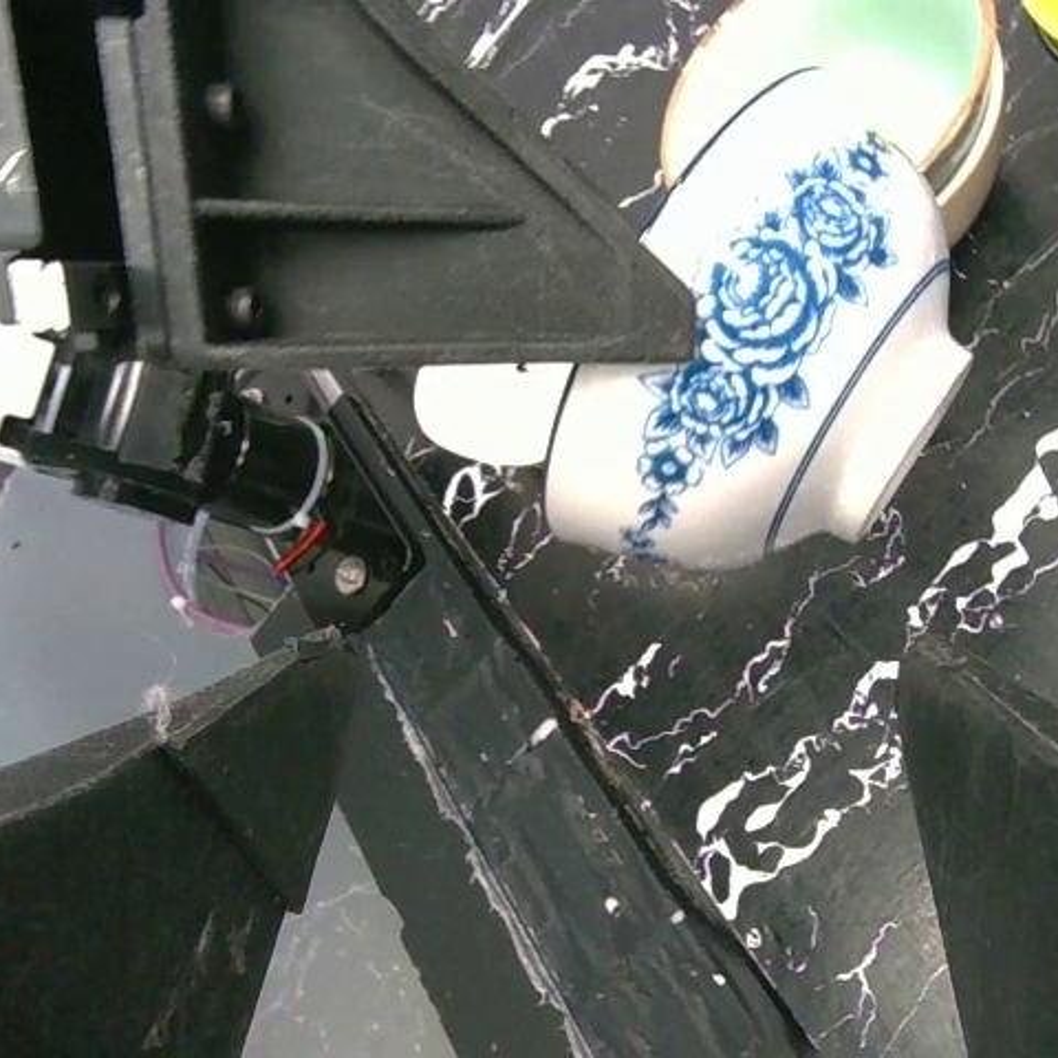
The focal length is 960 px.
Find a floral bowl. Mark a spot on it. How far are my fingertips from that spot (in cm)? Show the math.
Where the fingertips would meet: at (621, 652), depth: about 14.9 cm
Floral bowl: at (737, 452), depth: about 17.6 cm
Ahead = object depth - fingertip depth = 17.6 - 14.9 = 2.7 cm
Right of the fingertips: about 2.0 cm
Down from the fingertips: about -3.3 cm
Distance = sqrt(ahead^2 + right^2 + down^2) = sqrt(2.7^2 + 2.0^2 + (-3.3)^2) = 4.7 cm
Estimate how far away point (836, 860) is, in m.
0.336
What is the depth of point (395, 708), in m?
0.451
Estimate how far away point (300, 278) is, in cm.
15.5
